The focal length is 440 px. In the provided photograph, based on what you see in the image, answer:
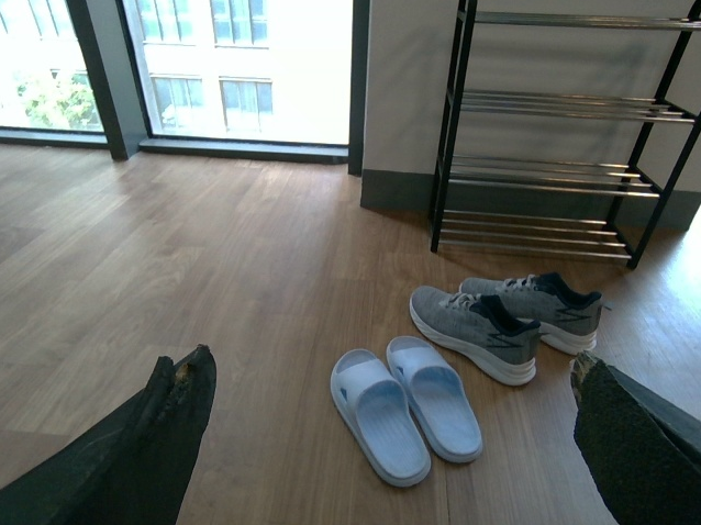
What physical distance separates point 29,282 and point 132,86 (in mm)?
1006

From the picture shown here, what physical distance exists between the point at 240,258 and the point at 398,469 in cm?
60.6

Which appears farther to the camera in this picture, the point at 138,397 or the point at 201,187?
the point at 201,187

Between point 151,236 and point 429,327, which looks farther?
point 151,236

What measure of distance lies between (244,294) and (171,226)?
400 millimetres

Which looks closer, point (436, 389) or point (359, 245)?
point (436, 389)

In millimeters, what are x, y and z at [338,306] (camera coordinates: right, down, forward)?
(-22, 87, 853)

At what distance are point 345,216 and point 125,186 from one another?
73.1 centimetres

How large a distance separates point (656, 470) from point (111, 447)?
0.09 meters

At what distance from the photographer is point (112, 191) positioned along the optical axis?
134.5 cm

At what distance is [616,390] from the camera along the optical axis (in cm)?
8.0

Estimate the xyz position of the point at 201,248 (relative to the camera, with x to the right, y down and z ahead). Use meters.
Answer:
(-0.356, -0.033, 1.048)

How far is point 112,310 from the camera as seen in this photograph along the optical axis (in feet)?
2.77

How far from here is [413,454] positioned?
592 mm

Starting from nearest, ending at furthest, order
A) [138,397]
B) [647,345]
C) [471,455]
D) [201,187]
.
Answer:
[138,397], [471,455], [647,345], [201,187]

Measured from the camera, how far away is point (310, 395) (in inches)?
26.48

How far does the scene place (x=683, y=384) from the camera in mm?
688

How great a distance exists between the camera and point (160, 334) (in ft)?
2.57

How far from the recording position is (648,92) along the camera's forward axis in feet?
3.23

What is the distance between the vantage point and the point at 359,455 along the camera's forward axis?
1.968 ft

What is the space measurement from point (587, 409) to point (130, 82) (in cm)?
188.8

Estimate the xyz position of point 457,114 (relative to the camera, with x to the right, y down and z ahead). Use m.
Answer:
(0.213, -0.294, 0.875)

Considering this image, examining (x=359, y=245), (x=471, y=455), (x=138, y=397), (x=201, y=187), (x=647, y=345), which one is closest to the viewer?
(x=138, y=397)
